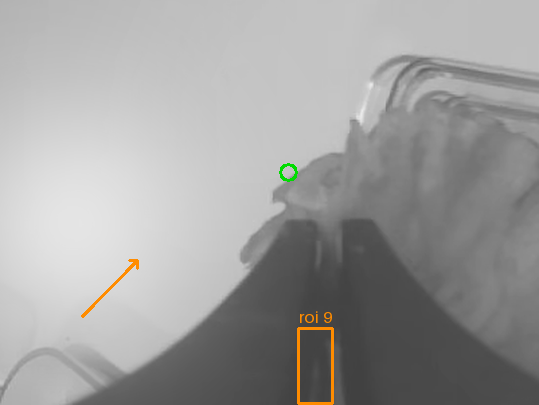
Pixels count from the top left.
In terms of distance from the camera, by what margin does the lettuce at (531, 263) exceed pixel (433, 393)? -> 9.3 centimeters
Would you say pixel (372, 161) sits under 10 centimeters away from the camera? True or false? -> false
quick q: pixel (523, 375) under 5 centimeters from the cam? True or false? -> false
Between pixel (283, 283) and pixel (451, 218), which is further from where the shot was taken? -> pixel (451, 218)
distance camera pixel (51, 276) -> 35.1 centimeters
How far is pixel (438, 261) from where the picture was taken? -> 15.5 centimeters
